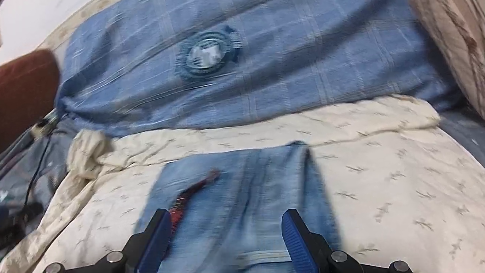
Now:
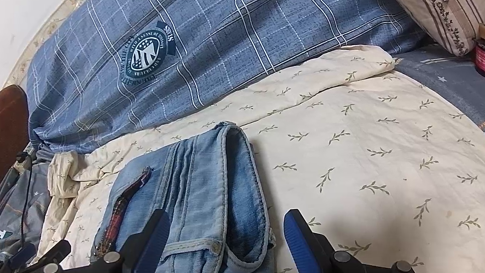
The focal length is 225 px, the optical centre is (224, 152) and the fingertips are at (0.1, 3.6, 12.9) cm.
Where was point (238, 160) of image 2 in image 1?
[307, 181]
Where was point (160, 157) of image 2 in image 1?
[229, 160]
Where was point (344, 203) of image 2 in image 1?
[399, 233]
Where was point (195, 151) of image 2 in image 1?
[271, 163]
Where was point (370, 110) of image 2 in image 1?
[419, 158]
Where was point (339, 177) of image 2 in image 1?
[395, 211]
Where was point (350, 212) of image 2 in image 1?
[404, 242]
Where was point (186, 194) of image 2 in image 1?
[259, 204]
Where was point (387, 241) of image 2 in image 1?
[431, 269]
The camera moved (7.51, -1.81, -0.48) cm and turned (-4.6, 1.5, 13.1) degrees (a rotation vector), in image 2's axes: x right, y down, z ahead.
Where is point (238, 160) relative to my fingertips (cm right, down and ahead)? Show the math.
In image 1: (307, 181)
Lens distortion: too large to triangulate
Estimated depth ~ 24.6 cm
Right of the camera = (x - centre x) * depth / focal length = (238 - 224) * 24.6 / 225 = 1.5 cm
Down from the camera = (y - centre y) * depth / focal length = (160 - 152) * 24.6 / 225 = 0.9 cm
Offset = (right, down, depth) - fingertips = (1.5, 0.9, 24.6) - (0.1, 3.6, 12.9) = (1.4, -2.7, 11.7) cm
Would closing now pinch that exact spot? no
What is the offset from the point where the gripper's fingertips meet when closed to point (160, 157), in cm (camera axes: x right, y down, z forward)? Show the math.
In image 1: (229, 160)
Lens distortion: small
Corrected for the turn = (229, 160) rotated by (4.6, -1.5, -13.1) degrees = (223, 141)
Shift in x = 223 - 160 = 63 px
Pixels from centre = 223 - 224 = -1 px
Depth = (focal length * move right - pixels from centre * move ahead) / shift = (225 * 7.51 - (-1) * (-0.48)) / 63 = (1689.75 - 0.48) / 63 = 1689.27 / 63 = 26.8 cm
Right of the camera ~ -7.9 cm
Down from the camera ~ 0.7 cm
Offset = (right, down, depth) - fingertips = (-7.9, 0.7, 26.8) - (0.1, 3.6, 12.9) = (-8.0, -2.9, 13.9) cm
Would closing now pinch that exact spot? no
